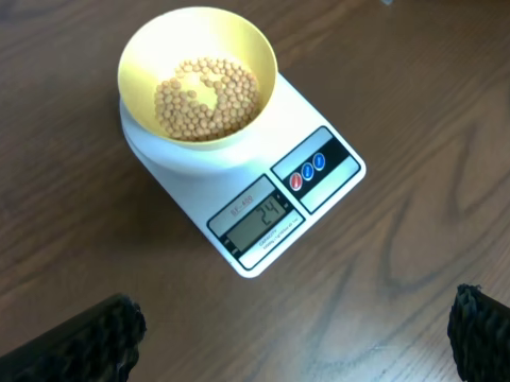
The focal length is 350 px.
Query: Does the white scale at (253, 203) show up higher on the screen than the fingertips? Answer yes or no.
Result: yes
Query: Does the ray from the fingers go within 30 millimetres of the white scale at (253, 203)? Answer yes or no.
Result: no
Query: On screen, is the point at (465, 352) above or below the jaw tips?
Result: below
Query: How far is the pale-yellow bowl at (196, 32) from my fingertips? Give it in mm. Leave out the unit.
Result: 270
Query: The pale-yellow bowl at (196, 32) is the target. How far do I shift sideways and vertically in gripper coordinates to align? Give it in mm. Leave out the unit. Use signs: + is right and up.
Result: [-85, 65]
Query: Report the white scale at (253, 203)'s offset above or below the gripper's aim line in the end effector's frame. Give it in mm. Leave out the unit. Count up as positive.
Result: -69
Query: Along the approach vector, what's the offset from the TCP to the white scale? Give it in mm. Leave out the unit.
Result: 194
